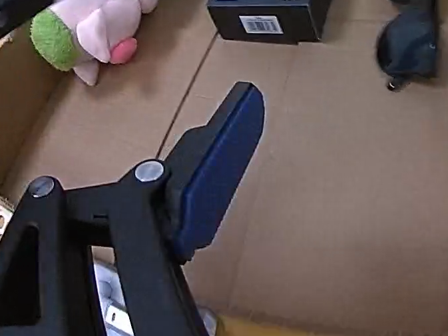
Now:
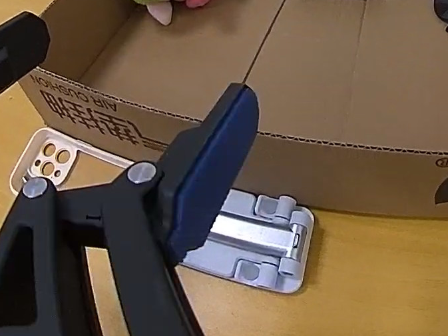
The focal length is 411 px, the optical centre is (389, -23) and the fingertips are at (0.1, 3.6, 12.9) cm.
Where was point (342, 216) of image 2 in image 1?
[247, 324]
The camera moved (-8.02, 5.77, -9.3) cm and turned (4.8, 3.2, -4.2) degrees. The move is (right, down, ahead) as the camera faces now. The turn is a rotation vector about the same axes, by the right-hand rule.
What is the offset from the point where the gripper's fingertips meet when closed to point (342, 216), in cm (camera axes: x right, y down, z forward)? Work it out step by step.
Match in image 1: (247, 324)
Lens distortion: too large to triangulate
Estimated depth ≈ 24.2 cm
Right of the camera ≈ -3.2 cm
Down from the camera ≈ 16.1 cm
From the fingertips = (right, down, depth) − fingertips = (-3.2, 16.1, 24.2) − (0.1, 3.6, 12.9) = (-3.3, 12.5, 11.3) cm
Is that point where the fingertips would close? no
